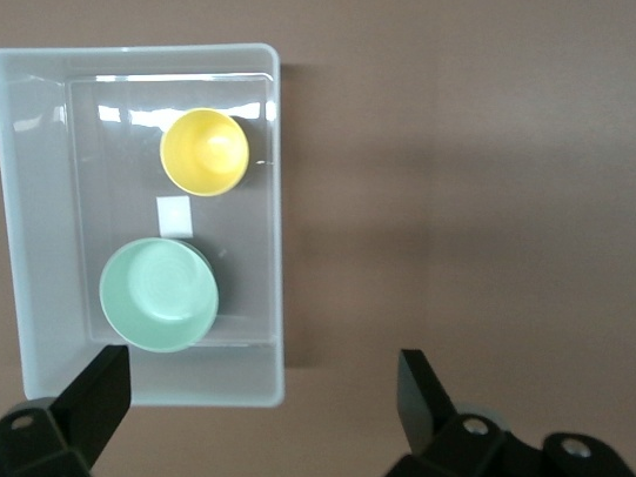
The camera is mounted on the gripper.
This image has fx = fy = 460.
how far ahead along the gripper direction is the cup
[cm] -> Something like 31.7 cm.
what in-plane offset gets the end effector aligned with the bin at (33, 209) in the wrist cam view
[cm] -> It needs 24.1 cm left and 3.1 cm up.
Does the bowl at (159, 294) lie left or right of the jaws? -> It's left for the bowl.
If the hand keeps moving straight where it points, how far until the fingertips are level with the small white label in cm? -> 33.5 cm along the approach axis.
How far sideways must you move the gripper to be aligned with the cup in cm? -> Estimate: 8.1 cm left.
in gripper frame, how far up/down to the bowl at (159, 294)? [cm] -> Shift 7.1 cm down.
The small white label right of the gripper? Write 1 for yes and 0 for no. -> 0
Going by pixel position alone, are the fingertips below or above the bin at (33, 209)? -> In the photo, the fingertips are below the bin at (33, 209).
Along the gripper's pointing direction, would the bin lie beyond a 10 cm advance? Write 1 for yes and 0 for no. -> 1
